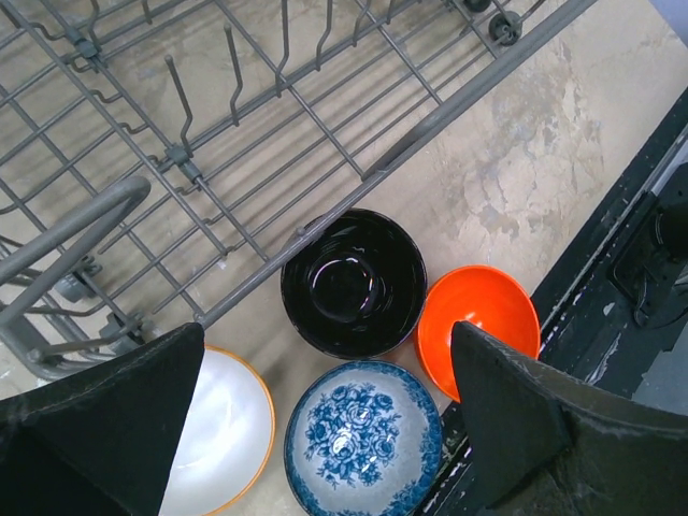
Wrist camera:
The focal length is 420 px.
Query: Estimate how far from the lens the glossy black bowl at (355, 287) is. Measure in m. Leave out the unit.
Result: 0.352
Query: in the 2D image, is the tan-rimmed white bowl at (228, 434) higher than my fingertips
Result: no
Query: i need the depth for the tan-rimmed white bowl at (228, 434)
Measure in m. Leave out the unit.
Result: 0.307
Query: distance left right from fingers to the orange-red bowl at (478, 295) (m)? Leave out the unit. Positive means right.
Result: 0.121
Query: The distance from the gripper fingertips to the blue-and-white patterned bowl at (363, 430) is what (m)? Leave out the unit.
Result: 0.225
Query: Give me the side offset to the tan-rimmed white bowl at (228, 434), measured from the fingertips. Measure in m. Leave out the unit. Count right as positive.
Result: -0.081
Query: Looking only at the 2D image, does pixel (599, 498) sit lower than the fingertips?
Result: yes
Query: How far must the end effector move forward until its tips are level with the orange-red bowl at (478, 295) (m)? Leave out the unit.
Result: 0.139
